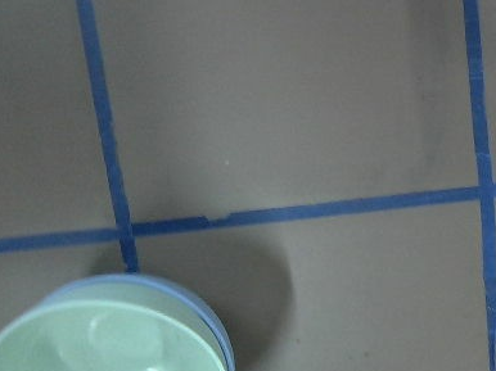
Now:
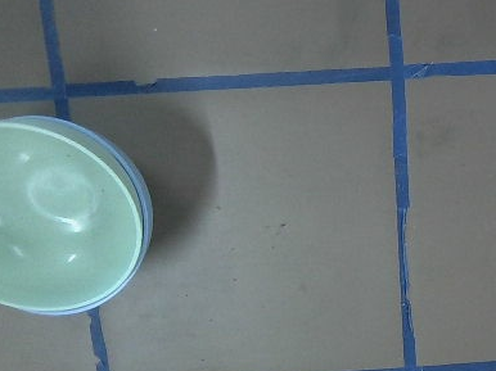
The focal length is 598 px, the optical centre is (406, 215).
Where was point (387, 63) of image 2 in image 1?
[475, 182]
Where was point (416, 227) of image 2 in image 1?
out of view
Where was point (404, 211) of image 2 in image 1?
[495, 332]
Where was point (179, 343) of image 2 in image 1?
out of view
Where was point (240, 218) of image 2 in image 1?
[322, 350]
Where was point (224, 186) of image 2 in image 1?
[304, 319]
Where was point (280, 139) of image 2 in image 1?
[363, 267]
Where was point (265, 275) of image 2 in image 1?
out of view
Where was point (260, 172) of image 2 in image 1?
[342, 302]
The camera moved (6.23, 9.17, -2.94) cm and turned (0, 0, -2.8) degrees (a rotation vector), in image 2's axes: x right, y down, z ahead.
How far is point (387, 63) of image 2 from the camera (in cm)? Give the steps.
Same point in image 1: (475, 182)
Lens distortion: small
With the camera's turn undone = (475, 182) rotated by (0, 0, 2.8) degrees = (477, 185)
Parallax in y = 185 − 63 = 122 px
Pixels from centre = 185 − 215 = -30 px
Depth = (focal length × move down − pixels from centre × move ahead) / parallax = (598 × 9.17 − (-30) × (-2.94)) / 122 = (5483.66 − 88.2) / 122 = 5395.46 / 122 = 44.2 cm
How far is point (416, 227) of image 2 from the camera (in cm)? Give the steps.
Same point in image 1: out of view, so can't triangulate
Estimated depth ≈ 46.4 cm
